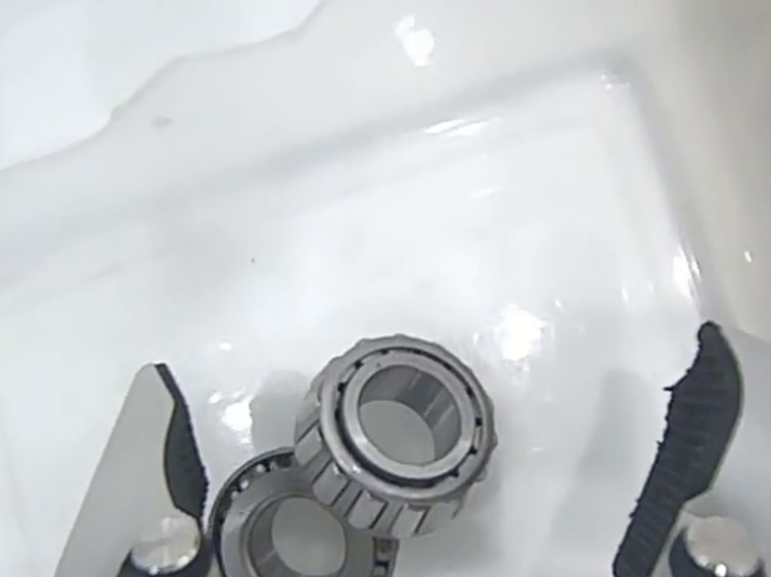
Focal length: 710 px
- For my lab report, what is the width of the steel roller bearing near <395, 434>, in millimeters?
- 34 mm
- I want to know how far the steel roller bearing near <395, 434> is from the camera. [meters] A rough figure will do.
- 0.13 m
